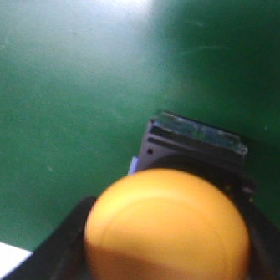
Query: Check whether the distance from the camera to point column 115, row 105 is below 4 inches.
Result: No
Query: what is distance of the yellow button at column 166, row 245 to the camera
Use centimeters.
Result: About 8.7 centimeters
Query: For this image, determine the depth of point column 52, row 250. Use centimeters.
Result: About 8.7 centimeters
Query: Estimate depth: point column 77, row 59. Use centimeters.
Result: About 16.2 centimeters
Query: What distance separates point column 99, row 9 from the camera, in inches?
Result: About 6.1 inches
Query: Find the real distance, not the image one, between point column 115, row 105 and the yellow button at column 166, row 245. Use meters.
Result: About 0.087 meters
